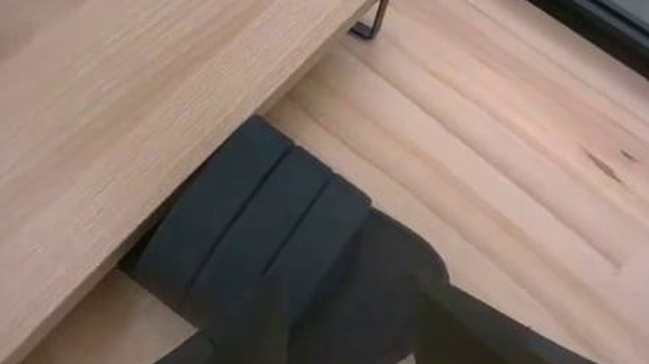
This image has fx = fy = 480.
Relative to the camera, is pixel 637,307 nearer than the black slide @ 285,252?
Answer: No.
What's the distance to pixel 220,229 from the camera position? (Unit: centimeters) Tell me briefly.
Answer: Roughly 20.2 centimetres.
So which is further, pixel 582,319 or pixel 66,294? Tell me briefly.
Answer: Pixel 582,319 is deeper.
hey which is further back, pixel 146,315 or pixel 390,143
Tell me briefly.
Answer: Pixel 390,143 is deeper.
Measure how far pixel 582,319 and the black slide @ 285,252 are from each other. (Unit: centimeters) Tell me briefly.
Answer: Roughly 17.2 centimetres.
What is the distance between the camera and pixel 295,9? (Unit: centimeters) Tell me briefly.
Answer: It's 27.5 centimetres away.
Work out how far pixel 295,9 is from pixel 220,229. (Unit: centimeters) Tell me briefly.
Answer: They're about 14.2 centimetres apart.
